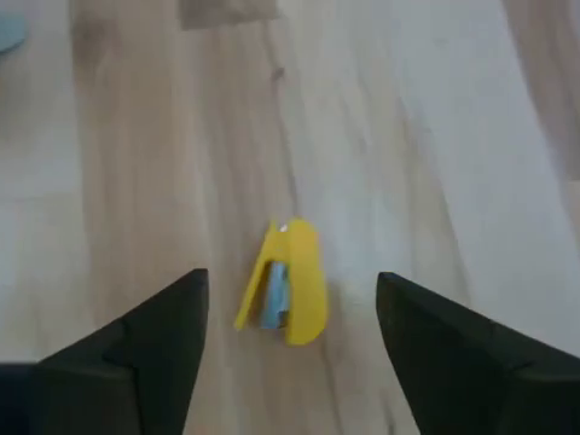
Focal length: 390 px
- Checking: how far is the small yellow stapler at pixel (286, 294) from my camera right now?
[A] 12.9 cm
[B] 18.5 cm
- [A]
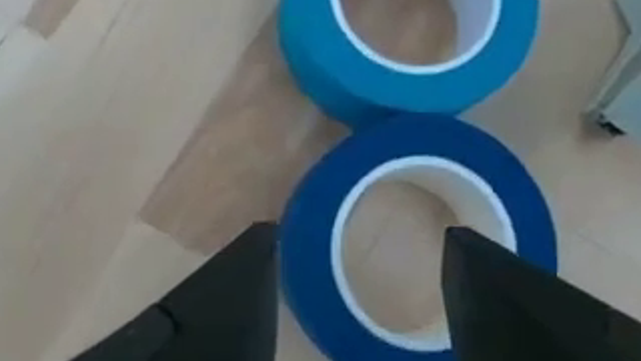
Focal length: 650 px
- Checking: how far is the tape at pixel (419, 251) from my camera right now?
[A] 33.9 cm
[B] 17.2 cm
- [B]
